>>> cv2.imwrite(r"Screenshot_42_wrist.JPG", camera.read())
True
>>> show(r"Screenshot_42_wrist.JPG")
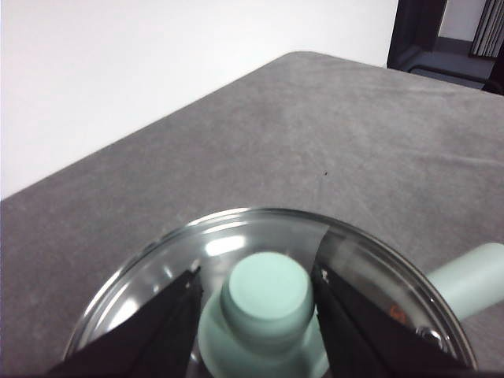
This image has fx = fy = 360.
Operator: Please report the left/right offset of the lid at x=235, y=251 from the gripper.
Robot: Left by 13 mm.
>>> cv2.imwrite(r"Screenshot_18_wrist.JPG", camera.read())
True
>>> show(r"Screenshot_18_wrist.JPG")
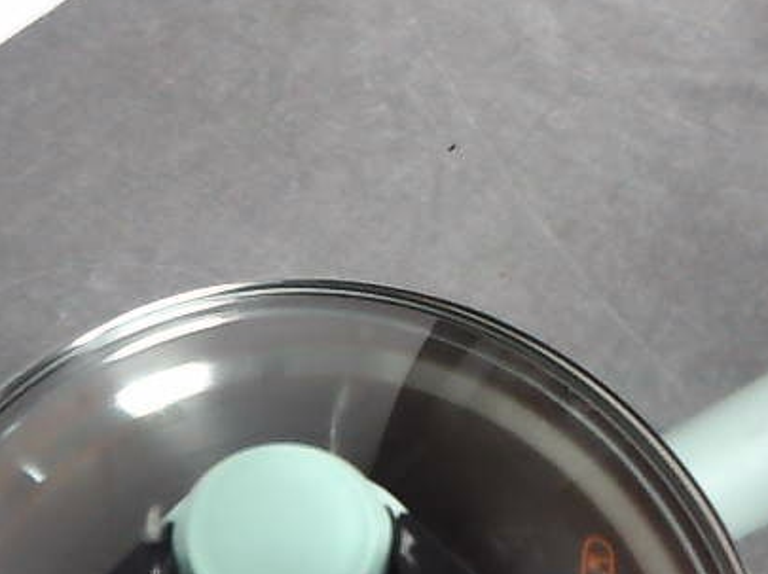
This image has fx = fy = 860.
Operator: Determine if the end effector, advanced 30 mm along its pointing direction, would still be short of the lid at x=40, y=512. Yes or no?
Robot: Yes.
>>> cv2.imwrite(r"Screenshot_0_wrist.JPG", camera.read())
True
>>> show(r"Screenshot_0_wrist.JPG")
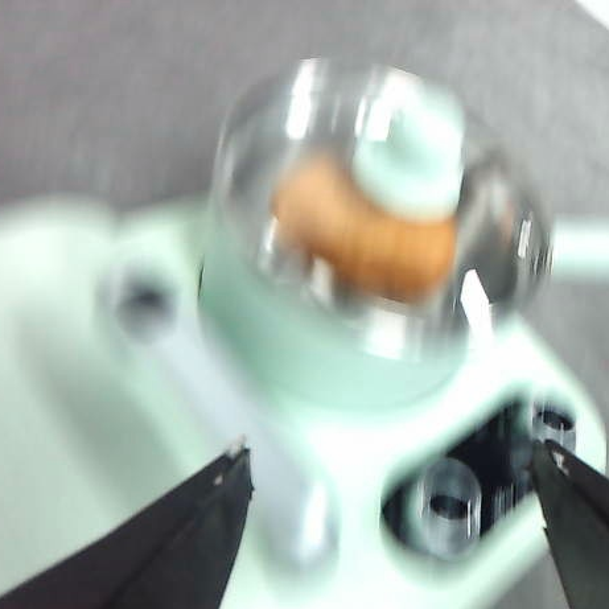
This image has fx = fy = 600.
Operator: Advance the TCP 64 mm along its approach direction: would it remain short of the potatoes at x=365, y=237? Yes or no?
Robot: Yes.
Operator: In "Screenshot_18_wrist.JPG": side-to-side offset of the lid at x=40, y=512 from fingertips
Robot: Left by 51 mm.
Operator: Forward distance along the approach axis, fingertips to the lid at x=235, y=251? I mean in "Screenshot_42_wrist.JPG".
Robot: ~67 mm.
